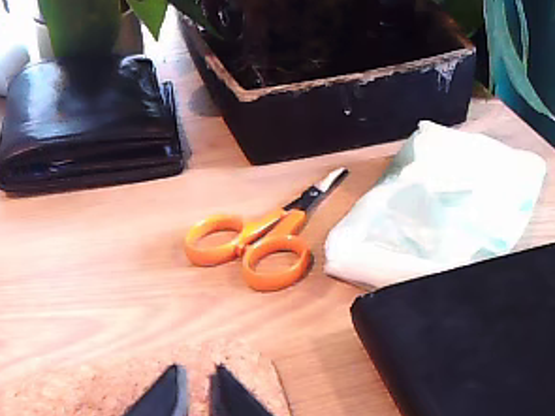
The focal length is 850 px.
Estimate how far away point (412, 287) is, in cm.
29.3
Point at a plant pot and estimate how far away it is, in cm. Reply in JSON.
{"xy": [294, 121], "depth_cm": 41.3}
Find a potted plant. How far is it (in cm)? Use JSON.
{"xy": [318, 55], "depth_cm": 48.3}
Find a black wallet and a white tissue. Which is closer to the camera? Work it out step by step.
Black wallet: pixel (110, 130), depth ~ 42.3 cm
White tissue: pixel (454, 202), depth ~ 33.3 cm
Compare the depths: 33.3 < 42.3
Closer to the camera: white tissue
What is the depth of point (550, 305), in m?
0.28
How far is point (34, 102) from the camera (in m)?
0.46
